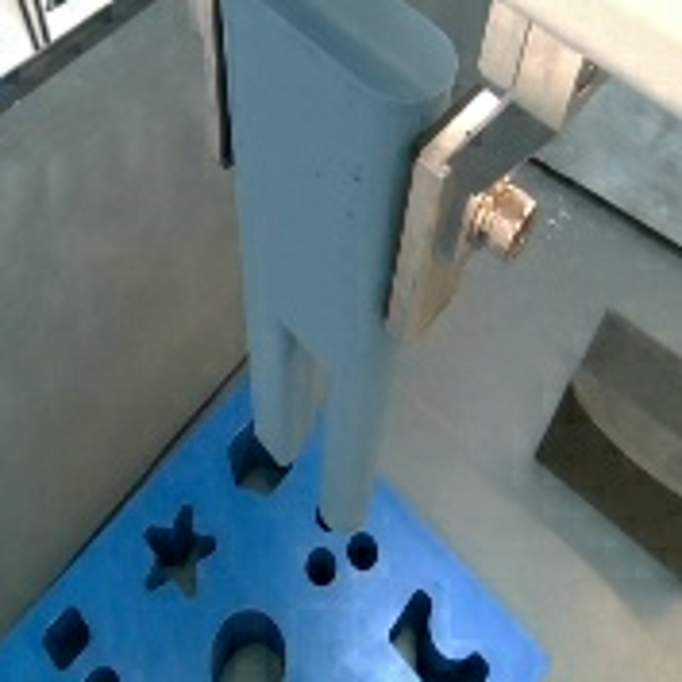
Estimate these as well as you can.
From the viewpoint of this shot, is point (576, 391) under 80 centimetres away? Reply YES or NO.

YES

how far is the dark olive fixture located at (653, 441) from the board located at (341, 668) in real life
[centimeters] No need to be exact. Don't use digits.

Twenty-eight centimetres

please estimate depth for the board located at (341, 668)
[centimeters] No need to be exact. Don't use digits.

Thirty-four centimetres

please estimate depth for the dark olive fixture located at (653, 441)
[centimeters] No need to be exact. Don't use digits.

Forty-seven centimetres

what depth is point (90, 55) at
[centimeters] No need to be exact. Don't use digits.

Forty centimetres

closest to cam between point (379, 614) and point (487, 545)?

Point (379, 614)

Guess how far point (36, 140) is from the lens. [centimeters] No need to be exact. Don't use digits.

Thirty-eight centimetres

